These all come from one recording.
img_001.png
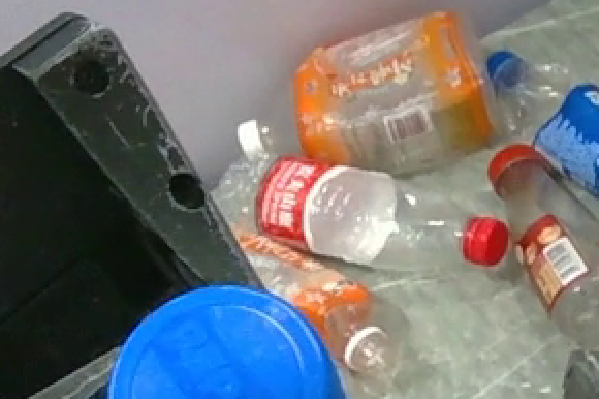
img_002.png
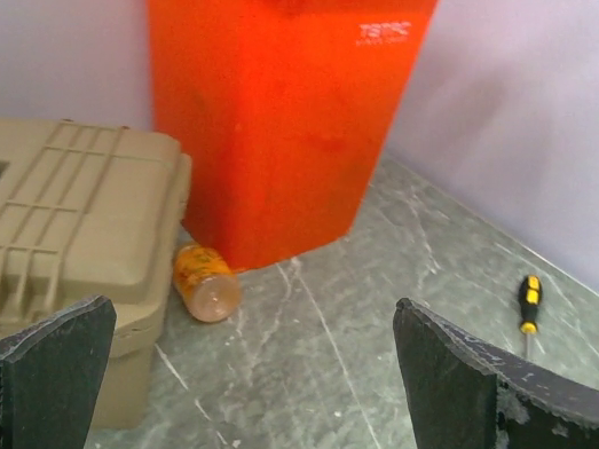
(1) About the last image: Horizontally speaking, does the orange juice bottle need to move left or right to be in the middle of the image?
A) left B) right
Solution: B)
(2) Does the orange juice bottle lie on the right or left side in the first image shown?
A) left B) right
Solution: B)
